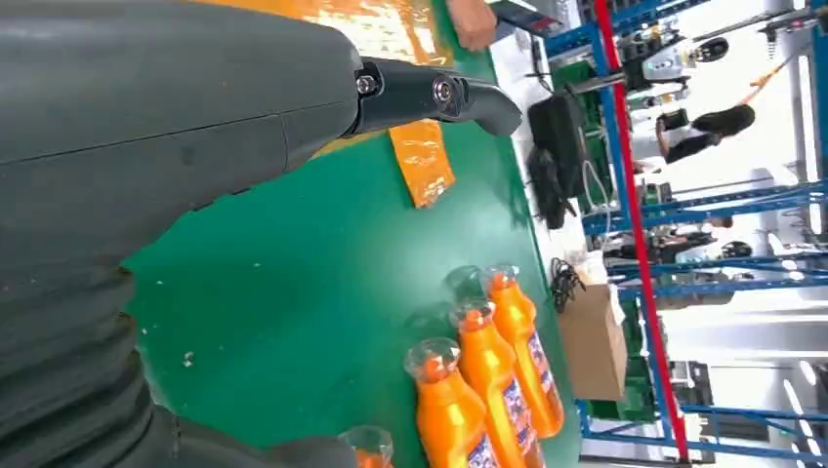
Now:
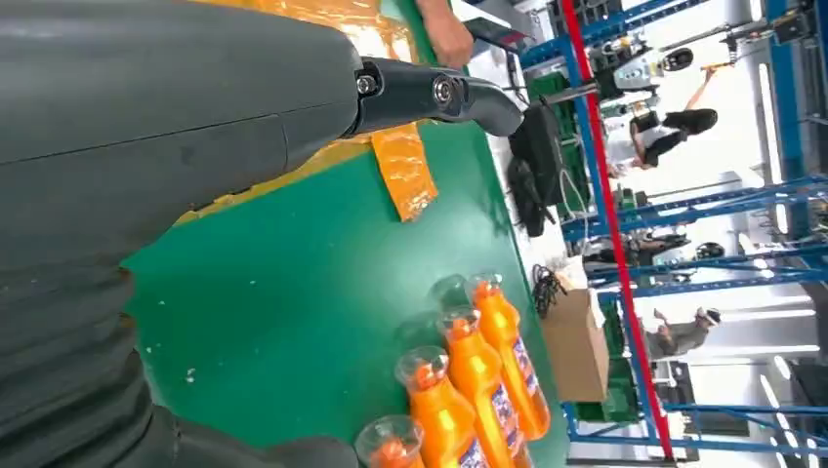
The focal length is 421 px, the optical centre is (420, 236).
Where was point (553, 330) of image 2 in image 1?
[570, 325]
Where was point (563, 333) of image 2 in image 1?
[581, 329]
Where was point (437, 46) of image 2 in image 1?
[460, 26]
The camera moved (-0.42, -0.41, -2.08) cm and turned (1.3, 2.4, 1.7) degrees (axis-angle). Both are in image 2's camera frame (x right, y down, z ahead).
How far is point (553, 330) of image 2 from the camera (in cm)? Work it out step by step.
In image 1: (570, 325)
Lens distortion: small
Without the rotation = (570, 325) rotated by (-1.3, -2.4, -1.7) degrees = (554, 330)
Shift in x = 554 - 553 = 1 px, too small to triangulate
Depth by eye ~ 111.4 cm
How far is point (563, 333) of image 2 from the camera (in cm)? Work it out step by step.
In image 1: (581, 329)
Lens distortion: small
Without the rotation = (581, 329) rotated by (-1.3, -2.4, -1.7) degrees = (565, 333)
Shift in x = 565 - 563 = 2 px, too small to triangulate
Depth by eye ~ 110.7 cm
